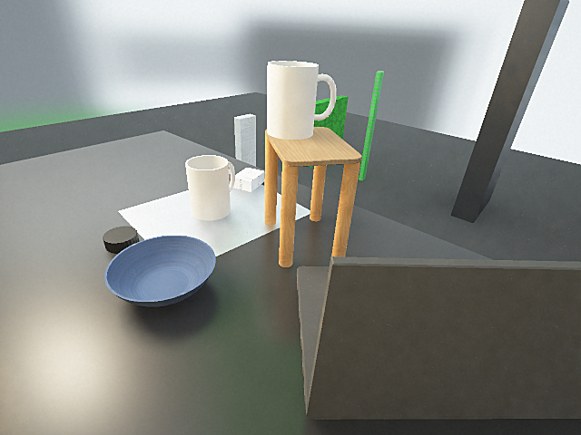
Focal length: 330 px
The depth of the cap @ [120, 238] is 57.1 cm.
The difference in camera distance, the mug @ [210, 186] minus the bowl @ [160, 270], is 10.6 cm.
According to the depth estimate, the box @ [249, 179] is 78.5 cm from the camera.
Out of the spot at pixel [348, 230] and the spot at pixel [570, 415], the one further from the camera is the spot at pixel [348, 230].
